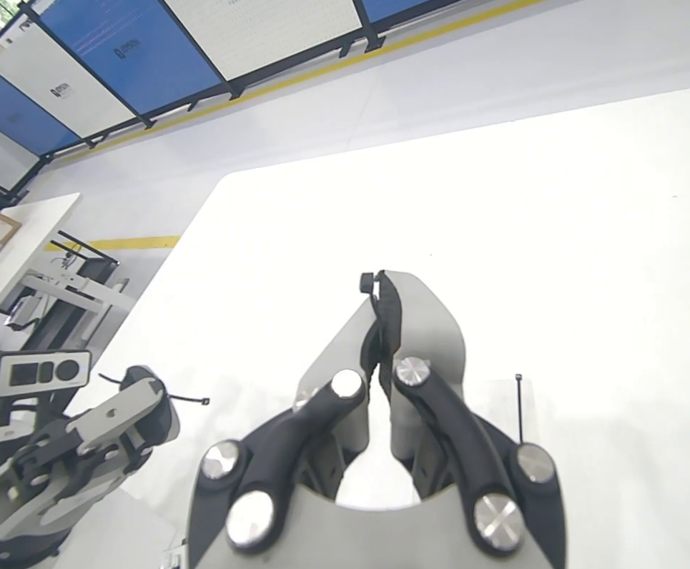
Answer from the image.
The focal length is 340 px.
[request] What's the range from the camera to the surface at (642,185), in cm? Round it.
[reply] 29
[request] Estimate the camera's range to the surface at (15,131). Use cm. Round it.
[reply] 358
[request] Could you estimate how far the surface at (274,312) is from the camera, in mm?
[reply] 459
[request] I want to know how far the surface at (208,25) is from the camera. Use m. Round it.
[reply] 2.37
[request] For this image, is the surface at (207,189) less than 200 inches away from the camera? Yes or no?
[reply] Yes
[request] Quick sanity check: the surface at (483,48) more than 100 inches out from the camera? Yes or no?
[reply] No
